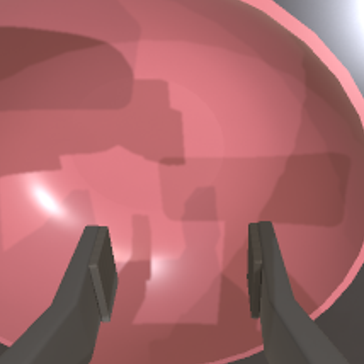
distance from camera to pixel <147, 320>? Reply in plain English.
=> Estimated at 190 mm.
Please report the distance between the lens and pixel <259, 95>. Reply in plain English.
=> 153 mm, roughly.
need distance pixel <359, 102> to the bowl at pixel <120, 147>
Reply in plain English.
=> Roughly 95 mm in a straight line.
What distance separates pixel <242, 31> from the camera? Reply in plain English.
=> Depth: 129 mm.
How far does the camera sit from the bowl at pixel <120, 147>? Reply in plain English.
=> It's about 175 mm away.
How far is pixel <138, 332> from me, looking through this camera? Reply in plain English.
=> Roughly 188 mm.
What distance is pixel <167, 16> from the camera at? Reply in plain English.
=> Around 134 mm.
